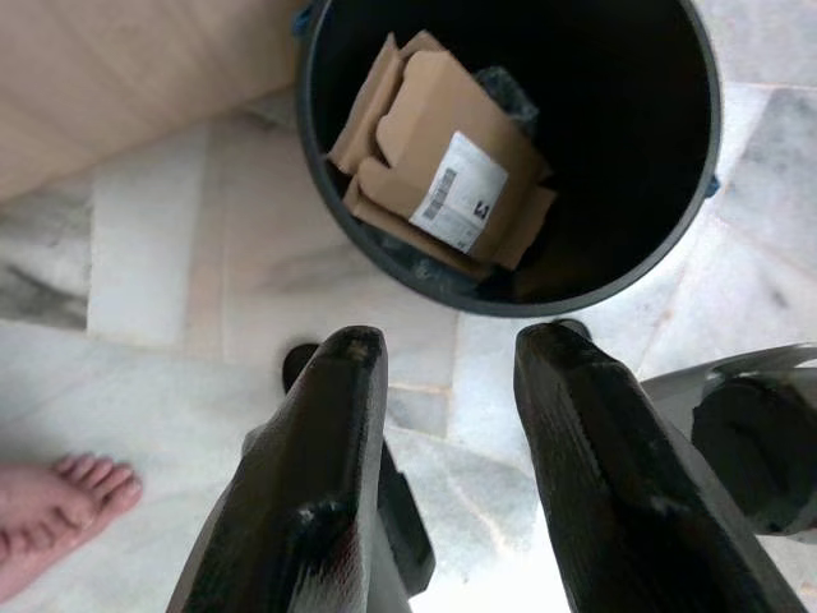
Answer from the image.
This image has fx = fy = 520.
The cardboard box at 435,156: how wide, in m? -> 0.151 m wide.
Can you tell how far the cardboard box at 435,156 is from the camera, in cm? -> About 45.4 cm from the camera.
